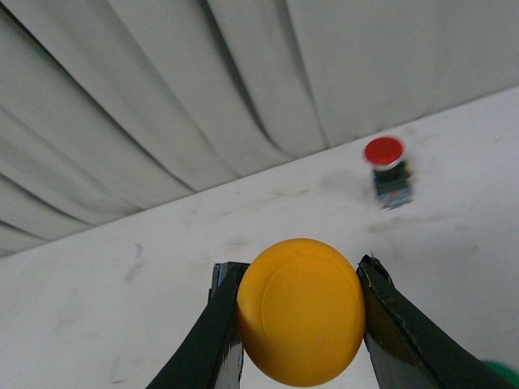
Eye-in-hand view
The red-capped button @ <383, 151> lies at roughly 31.6 centimetres from the camera.
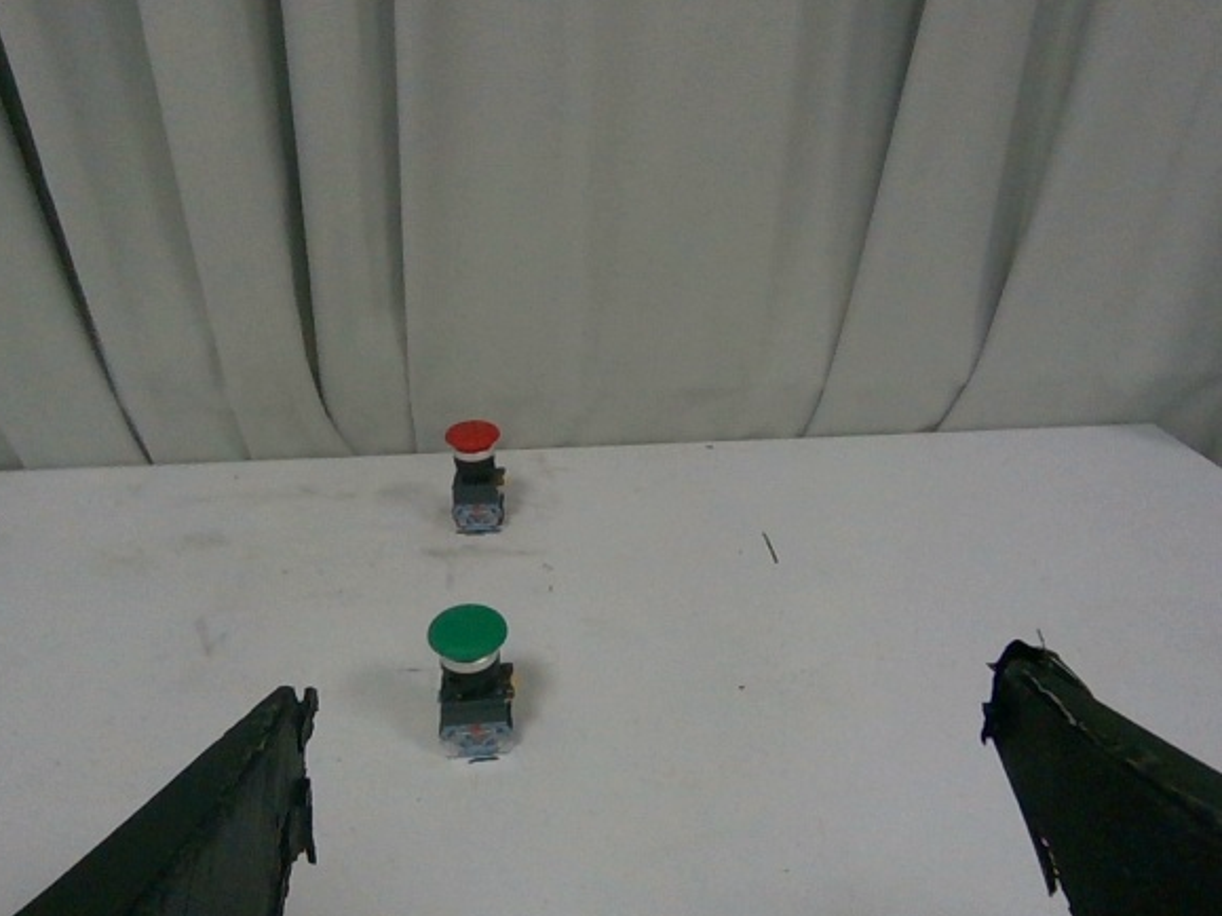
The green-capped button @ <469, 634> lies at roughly 40.2 centimetres from the camera.
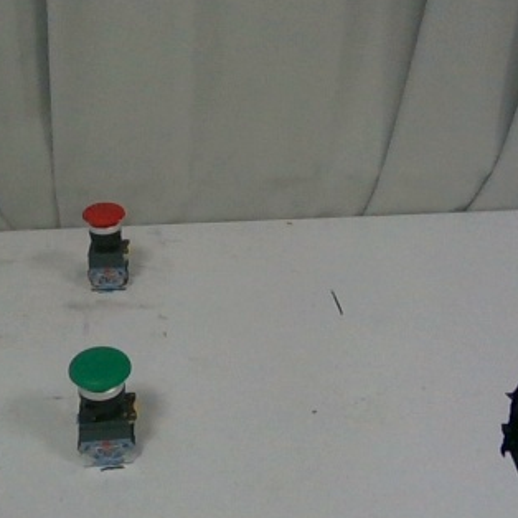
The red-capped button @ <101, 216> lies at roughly 58.3 centimetres from the camera.
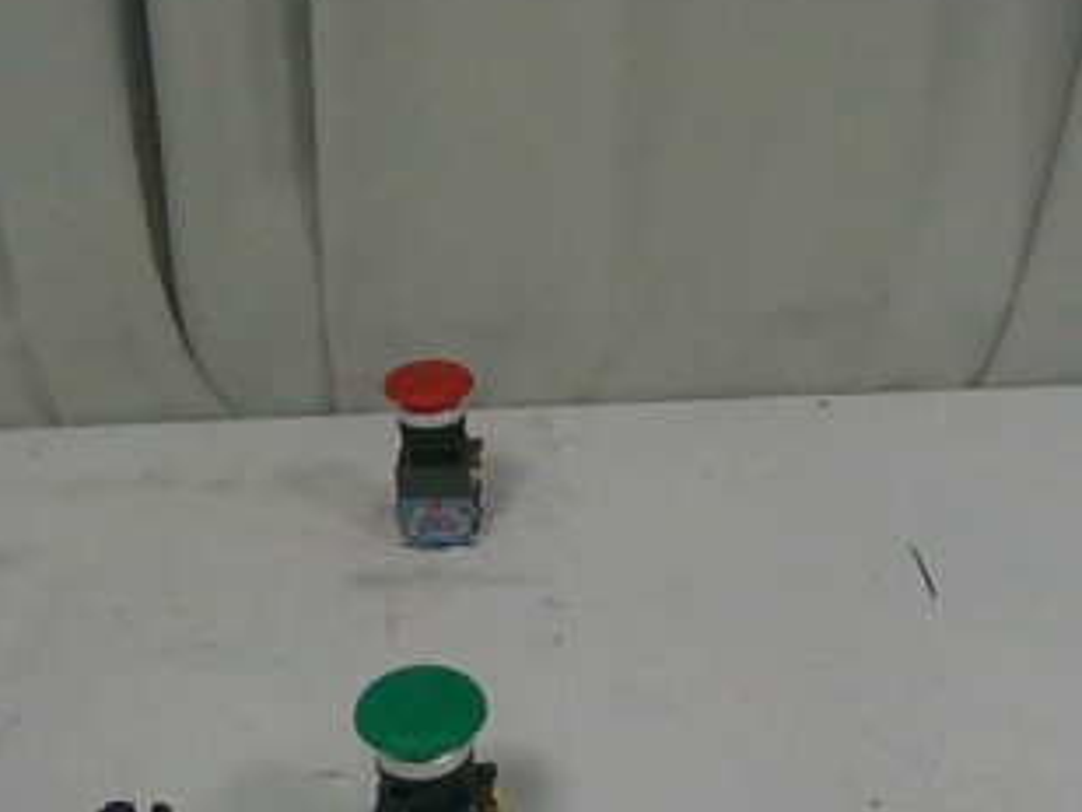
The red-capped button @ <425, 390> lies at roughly 58.3 centimetres from the camera.
